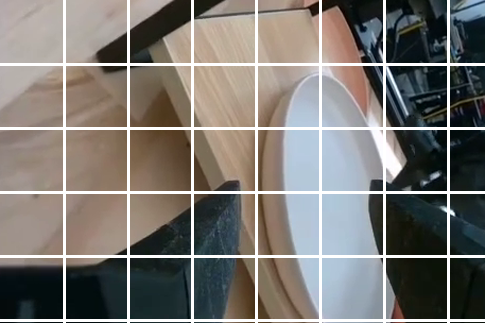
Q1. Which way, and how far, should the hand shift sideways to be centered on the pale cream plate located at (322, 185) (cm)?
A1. 2.1 cm right.

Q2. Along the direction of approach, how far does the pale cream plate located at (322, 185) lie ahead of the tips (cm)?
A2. ~12.0 cm.

